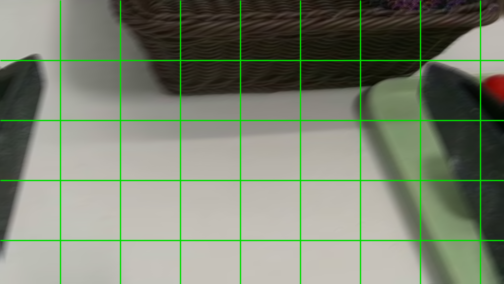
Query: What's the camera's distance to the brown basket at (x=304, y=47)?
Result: 38.9 cm.
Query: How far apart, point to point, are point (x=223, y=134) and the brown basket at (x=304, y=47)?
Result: 9.1 cm.
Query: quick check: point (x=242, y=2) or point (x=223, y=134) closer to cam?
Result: Point (x=223, y=134).
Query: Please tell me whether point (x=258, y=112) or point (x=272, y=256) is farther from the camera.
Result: Point (x=258, y=112).
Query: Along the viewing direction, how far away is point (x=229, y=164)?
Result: 38.9 cm.
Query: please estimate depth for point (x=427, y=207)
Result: 38.0 cm.
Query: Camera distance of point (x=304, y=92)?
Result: 45.0 cm.
